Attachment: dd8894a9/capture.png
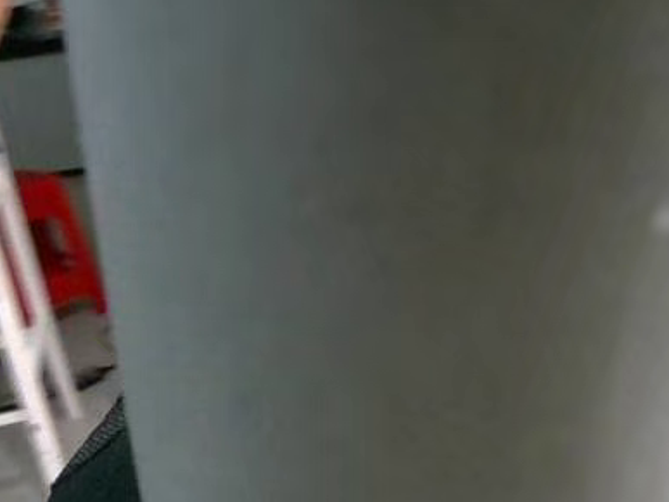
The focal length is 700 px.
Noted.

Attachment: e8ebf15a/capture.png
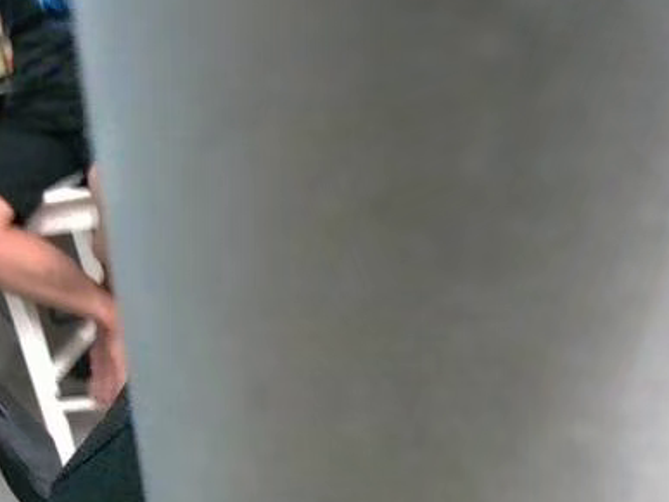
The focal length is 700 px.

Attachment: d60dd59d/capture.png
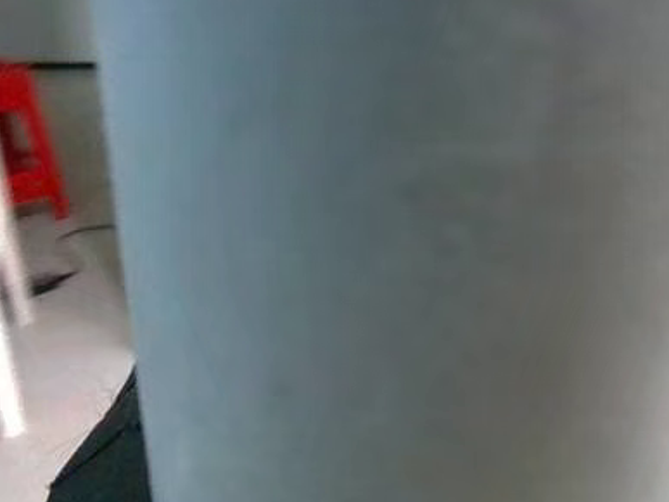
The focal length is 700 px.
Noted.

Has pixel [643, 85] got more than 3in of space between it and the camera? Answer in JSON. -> {"value": false}
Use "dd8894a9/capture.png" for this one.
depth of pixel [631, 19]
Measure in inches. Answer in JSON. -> {"value_in": 1.8}
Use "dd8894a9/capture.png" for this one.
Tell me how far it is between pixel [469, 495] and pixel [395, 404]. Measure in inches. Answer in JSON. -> {"value_in": 0.4}
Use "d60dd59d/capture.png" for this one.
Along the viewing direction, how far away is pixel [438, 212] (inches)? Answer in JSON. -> {"value_in": 1.7}
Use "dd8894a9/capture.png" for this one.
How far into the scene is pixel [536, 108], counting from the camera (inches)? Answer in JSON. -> {"value_in": 1.8}
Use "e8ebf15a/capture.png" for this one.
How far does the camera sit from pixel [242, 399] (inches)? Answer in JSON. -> {"value_in": 2.2}
